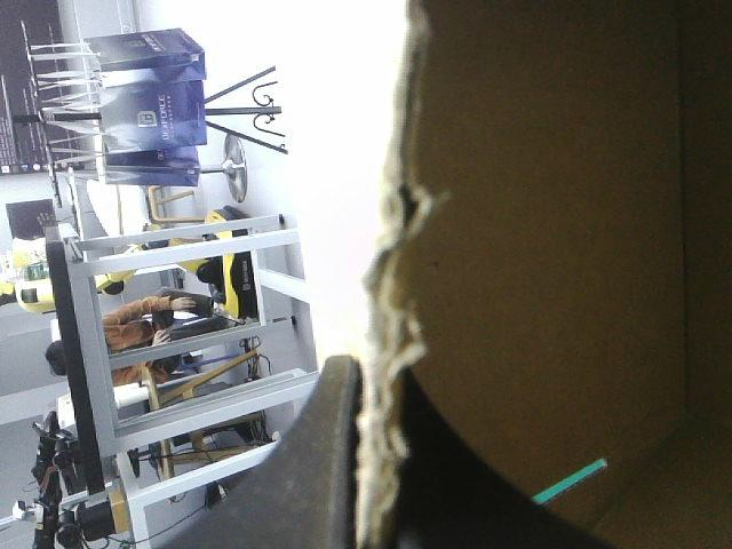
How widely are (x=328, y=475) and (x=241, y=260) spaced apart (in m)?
3.443

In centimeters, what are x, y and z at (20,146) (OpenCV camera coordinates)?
(-236.8, -69.1, 396.7)

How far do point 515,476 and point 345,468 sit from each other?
9.4cm

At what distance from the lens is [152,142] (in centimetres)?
222.0

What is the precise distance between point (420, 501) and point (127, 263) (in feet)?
6.646

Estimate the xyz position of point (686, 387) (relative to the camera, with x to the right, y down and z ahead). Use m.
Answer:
(0.124, 0.054, 0.218)

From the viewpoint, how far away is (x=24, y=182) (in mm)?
3977

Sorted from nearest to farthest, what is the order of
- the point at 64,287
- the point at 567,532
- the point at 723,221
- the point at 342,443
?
1. the point at 567,532
2. the point at 342,443
3. the point at 723,221
4. the point at 64,287

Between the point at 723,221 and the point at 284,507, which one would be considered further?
the point at 723,221

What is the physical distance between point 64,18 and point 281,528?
184.31 inches

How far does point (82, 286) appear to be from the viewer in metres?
1.861

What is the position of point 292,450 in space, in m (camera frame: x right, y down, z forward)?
(-0.010, 0.029, 0.081)

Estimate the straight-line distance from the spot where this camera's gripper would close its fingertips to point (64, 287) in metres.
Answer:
1.873

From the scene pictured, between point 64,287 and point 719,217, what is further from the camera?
point 64,287

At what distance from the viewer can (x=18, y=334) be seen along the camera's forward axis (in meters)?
4.137

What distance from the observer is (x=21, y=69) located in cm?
392.4

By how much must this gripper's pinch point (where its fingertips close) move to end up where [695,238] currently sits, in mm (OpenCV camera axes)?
(122, -34, 91)

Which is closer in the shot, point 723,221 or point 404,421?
point 404,421

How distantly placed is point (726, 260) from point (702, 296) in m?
0.016

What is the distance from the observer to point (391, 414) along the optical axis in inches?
3.55

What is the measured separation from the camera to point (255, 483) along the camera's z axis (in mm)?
72

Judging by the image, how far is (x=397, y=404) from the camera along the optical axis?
0.093 meters

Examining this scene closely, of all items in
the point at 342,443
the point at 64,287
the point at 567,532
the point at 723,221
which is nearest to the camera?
the point at 567,532

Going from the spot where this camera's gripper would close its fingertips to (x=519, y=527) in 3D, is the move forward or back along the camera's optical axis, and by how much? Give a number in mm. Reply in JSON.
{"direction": "back", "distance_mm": 60}

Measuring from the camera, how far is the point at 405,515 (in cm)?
6.4

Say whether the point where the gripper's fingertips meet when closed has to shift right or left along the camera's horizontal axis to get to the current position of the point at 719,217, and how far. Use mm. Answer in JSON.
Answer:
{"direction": "right", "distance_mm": 126}

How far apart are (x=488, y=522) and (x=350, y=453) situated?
0.025m
